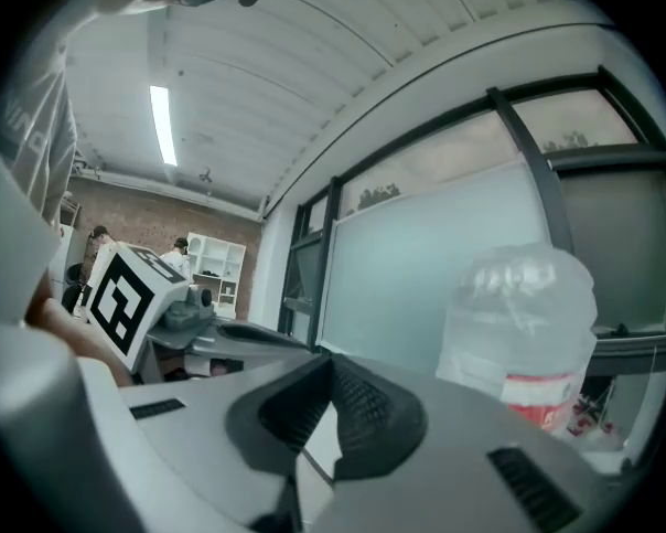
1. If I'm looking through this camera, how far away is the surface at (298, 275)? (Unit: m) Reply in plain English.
The camera's distance to the surface at (298, 275) comes out to 2.19 m.
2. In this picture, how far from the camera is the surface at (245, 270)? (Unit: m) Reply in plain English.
The camera sees the surface at (245, 270) at a depth of 2.89 m.
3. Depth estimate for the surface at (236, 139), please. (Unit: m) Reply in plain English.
Along the camera's viewing axis, the surface at (236, 139) is 1.56 m out.
